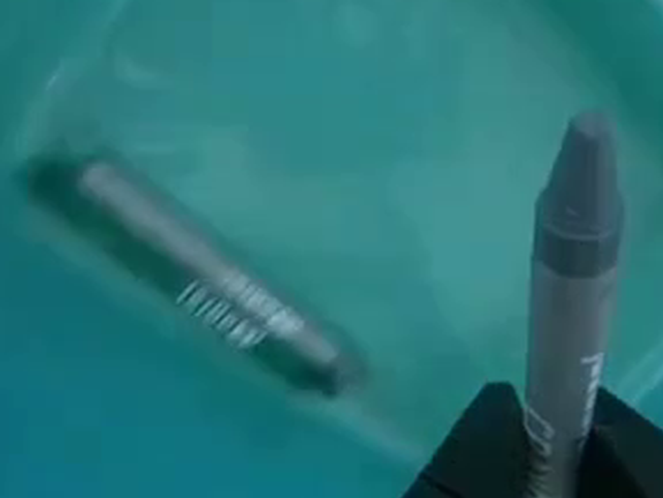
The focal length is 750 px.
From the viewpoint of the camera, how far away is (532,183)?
0.195 metres

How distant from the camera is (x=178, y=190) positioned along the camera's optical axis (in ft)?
0.619

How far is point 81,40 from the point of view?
0.175m

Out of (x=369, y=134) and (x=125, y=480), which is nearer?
(x=125, y=480)

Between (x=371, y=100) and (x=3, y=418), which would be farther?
(x=371, y=100)

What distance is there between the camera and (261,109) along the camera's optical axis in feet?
0.603

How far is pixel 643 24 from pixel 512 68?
37 millimetres

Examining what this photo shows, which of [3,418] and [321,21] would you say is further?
[321,21]

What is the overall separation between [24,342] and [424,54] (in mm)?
107

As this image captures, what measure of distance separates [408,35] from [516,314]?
8.2 cm

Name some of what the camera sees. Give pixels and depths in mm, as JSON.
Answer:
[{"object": "grey pen", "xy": [567, 289], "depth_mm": 67}]

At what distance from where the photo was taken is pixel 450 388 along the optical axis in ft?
0.698

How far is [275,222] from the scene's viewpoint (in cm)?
19.3

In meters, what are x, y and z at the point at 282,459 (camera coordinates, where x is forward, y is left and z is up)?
(0.185, 0.011, -0.052)

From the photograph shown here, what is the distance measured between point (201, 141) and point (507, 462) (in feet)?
0.422

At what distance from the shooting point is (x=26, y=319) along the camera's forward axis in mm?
162

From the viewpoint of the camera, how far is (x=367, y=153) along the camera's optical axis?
7.44 inches

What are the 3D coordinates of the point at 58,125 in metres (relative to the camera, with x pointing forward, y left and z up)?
(0.181, 0.059, 0.027)
